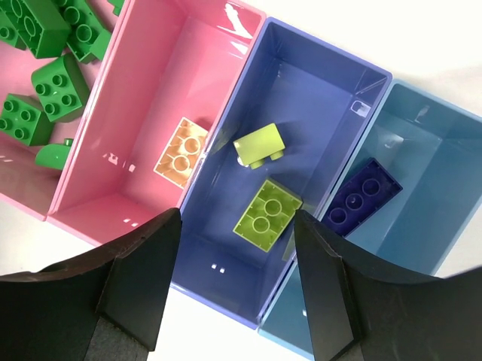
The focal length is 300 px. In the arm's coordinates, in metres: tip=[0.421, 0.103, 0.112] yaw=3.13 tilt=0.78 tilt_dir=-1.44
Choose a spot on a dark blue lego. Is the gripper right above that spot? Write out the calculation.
Dark blue lego: at (364, 194)
Where the gripper would land: (252, 195)
Gap right in the image: about 0.082 m
Gap up in the image: about 0.001 m
Image right, in the arm's axes = (cos(yaw), sin(yaw)) = (cos(3.13), sin(3.13)) = (-1.000, 0.012)
Image up, in the arm's axes = (-sin(yaw), cos(yaw)) = (-0.012, -1.000)
Move = gap right * image right + gap up * image up = 0.082 * (-1.000, 0.012) + 0.001 * (-0.012, -1.000) = (-0.082, 0.000) m
Goal = tip + move = (0.421, 0.103) + (-0.082, 0.000) = (0.339, 0.103) m
Length of the move = sqrt((-0.082)^2 + 0.000^2) = 0.082 m
Lined up (within 0.02 m)? 0.082 >= 0.02, so no
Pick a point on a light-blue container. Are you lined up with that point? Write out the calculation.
Light-blue container: at (437, 150)
Where the gripper would land: (252, 195)
Gap right in the image: about 0.135 m
Gap up in the image: about 0.034 m
Image right, in the arm's axes = (cos(yaw), sin(yaw)) = (cos(3.13), sin(3.13)) = (-1.000, 0.012)
Image up, in the arm's axes = (-sin(yaw), cos(yaw)) = (-0.012, -1.000)
Move = gap right * image right + gap up * image up = 0.135 * (-1.000, 0.012) + 0.034 * (-0.012, -1.000) = (-0.135, -0.032) m
Goal = tip + move = (0.421, 0.103) + (-0.135, -0.032) = (0.286, 0.071) m
Length of the move = sqrt((-0.135)^2 + (-0.032)^2) = 0.139 m
Lined up (within 0.02 m)? 0.139 >= 0.02, so no
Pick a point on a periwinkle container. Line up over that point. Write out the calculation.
Periwinkle container: at (316, 83)
Where the gripper would land: (252, 195)
Gap right in the image: about 0.046 m
Gap up in the image: about 0.084 m
Image right, in the arm's axes = (cos(yaw), sin(yaw)) = (cos(3.13), sin(3.13)) = (-1.000, 0.012)
Image up, in the arm's axes = (-sin(yaw), cos(yaw)) = (-0.012, -1.000)
Move = gap right * image right + gap up * image up = 0.046 * (-1.000, 0.012) + 0.084 * (-0.012, -1.000) = (-0.047, -0.083) m
Goal = tip + move = (0.421, 0.103) + (-0.047, -0.083) = (0.374, 0.020) m
Length of the move = sqrt((-0.047)^2 + (-0.083)^2) = 0.095 m
Lined up already (within 0.02 m)? 0.095 >= 0.02, so no
